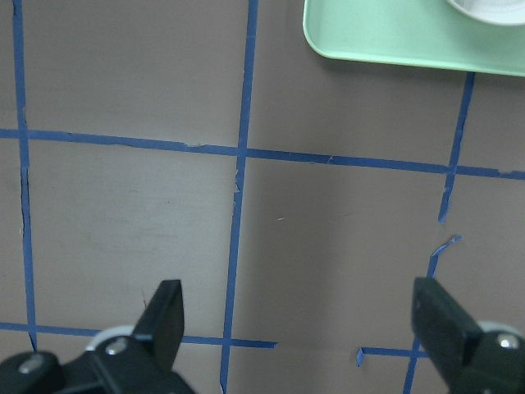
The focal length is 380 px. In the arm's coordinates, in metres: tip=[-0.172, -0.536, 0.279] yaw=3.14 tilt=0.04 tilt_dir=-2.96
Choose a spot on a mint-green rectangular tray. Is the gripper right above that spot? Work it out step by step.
Mint-green rectangular tray: pixel (423, 33)
Where the gripper would land: (274, 181)
Offset right in the picture ≈ 0.159 m
Offset up in the picture ≈ 0.155 m
Picture right, in the arm's axes = (cos(yaw), sin(yaw)) = (cos(3.14), sin(3.14)) = (-1.000, 0.002)
Picture up, in the arm's axes = (-sin(yaw), cos(yaw)) = (-0.002, -1.000)
Move = offset right × picture right + offset up × picture up = 0.159 × (-1.000, 0.002) + 0.155 × (-0.002, -1.000) = (-0.159, -0.155) m
Target = tip + move = (-0.172, -0.536) + (-0.159, -0.155) = (-0.331, -0.691) m
Distance to move = √((-0.159)² + (-0.155)²) = 0.222 m
Lined up (within 0.02 m)? 0.222 ≥ 0.02, so no
